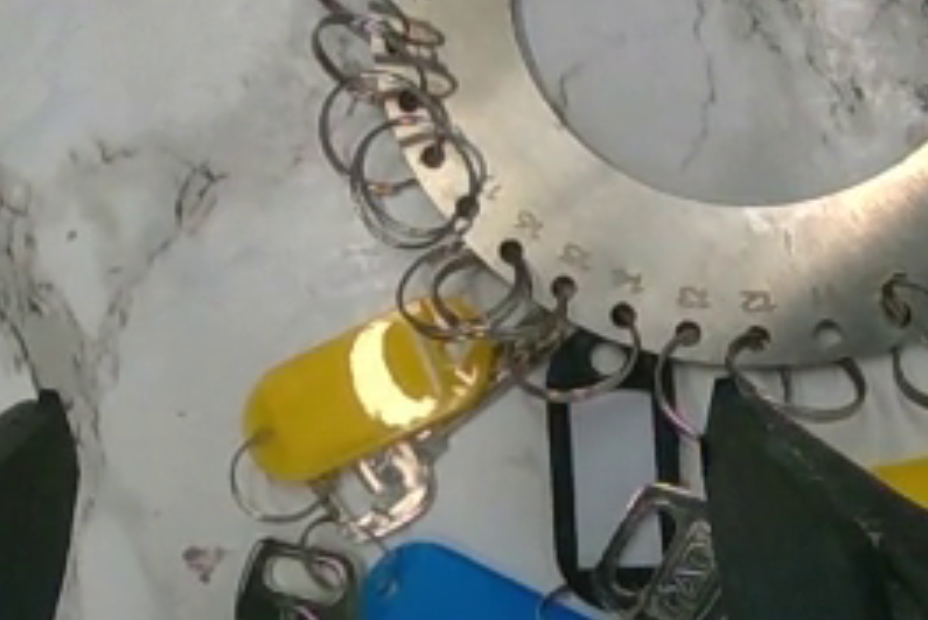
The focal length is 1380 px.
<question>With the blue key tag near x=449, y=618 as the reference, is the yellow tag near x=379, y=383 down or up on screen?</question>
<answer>up</answer>
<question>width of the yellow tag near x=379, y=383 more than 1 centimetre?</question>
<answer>yes</answer>
